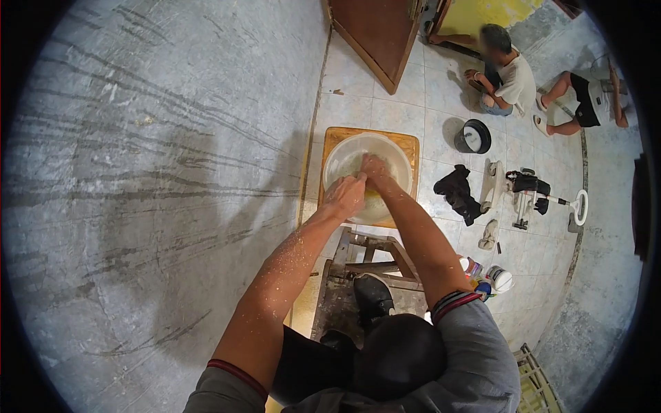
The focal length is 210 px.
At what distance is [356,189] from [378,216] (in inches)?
6.63

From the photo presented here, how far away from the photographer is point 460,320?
21.3 centimetres

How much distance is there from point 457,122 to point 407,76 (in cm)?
49.9

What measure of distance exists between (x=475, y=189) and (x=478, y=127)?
44.8 cm

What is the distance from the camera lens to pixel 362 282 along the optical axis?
0.59 m

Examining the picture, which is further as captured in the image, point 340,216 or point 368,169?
point 368,169

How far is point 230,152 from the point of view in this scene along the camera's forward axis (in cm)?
52.4

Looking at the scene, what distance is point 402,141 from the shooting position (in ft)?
2.07

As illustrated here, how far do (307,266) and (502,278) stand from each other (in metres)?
1.57

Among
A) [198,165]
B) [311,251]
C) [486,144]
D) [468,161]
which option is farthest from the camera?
[468,161]

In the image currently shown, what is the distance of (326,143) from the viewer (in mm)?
668

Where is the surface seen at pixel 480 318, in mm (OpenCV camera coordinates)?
(214, 155, 203)

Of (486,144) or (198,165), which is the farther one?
(486,144)

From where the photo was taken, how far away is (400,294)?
24.24 inches

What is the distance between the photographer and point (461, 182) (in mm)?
1230

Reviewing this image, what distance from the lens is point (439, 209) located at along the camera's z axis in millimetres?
1328

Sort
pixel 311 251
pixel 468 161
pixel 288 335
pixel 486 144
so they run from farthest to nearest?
1. pixel 468 161
2. pixel 486 144
3. pixel 288 335
4. pixel 311 251

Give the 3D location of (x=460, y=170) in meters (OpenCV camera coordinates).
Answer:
(0.940, -0.261, 1.255)

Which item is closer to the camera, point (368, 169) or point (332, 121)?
point (368, 169)

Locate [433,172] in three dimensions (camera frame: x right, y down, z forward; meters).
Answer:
(0.731, -0.239, 1.303)

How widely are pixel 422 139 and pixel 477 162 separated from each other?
1.536 ft

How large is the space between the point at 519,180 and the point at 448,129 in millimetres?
639

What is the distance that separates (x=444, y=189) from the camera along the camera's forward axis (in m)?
1.27
